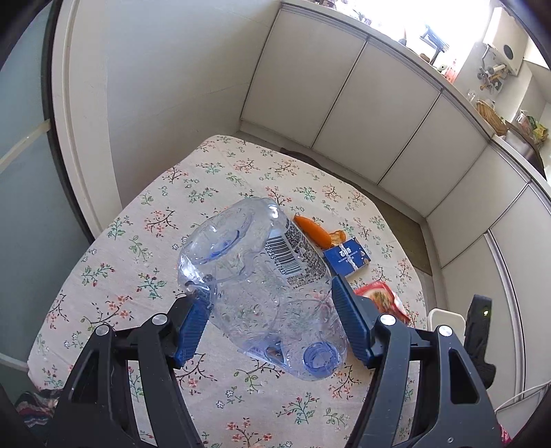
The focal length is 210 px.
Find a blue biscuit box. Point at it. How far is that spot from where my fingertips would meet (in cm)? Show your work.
Where the fingertips would meet: pixel (274, 280), depth ≈ 13.1 cm
Blue biscuit box: pixel (347, 257), depth ≈ 34.4 cm
Ahead = object depth - fingertip depth = 34.4 - 13.1 = 21.3 cm
Right of the fingertips ≈ 12.2 cm
Down from the fingertips ≈ 2.0 cm
Straight-line distance = √(ahead² + right² + down²) = √(21.3² + 12.2² + 2.0²) = 24.6 cm
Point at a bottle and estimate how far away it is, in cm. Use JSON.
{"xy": [261, 280], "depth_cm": 10.7}
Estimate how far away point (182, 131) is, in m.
0.56
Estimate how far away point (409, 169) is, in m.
0.90
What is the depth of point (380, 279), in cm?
36.3
